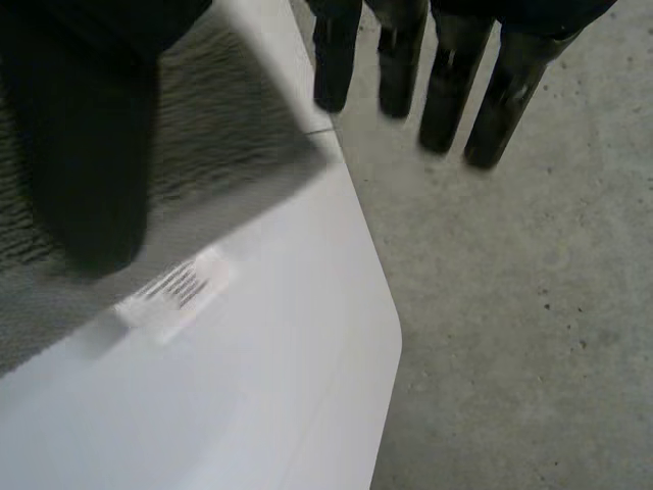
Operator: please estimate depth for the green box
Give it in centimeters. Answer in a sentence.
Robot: I can't tell, because I don't see any green box.
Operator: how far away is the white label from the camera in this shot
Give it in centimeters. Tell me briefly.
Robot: 22.1 cm, roughly.
